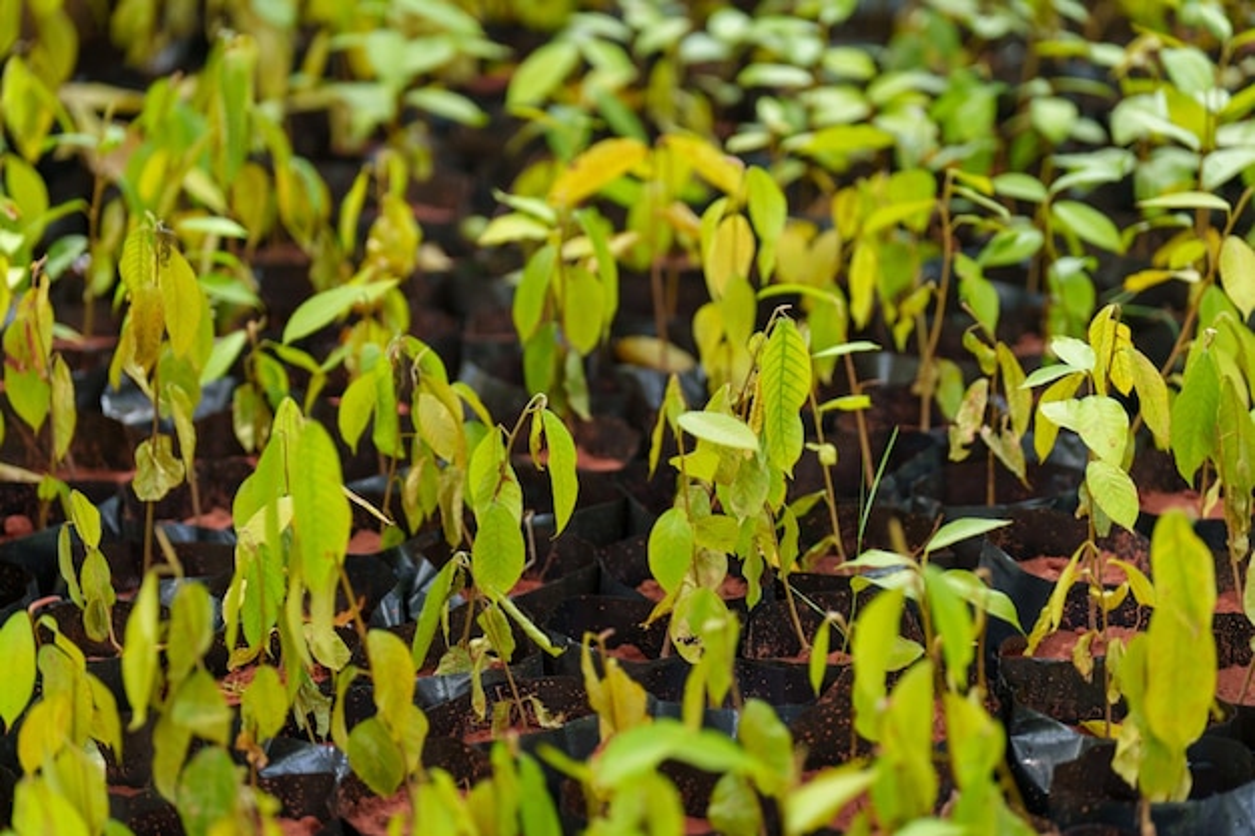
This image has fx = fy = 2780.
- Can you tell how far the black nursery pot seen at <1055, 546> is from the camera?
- 1.35 m.
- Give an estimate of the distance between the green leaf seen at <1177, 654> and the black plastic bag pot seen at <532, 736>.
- 0.28 m.
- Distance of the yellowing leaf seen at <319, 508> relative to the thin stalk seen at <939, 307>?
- 0.53 m.
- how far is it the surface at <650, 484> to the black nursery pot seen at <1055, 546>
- 0.21 m.
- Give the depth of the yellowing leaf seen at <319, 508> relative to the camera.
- 1.06 m.
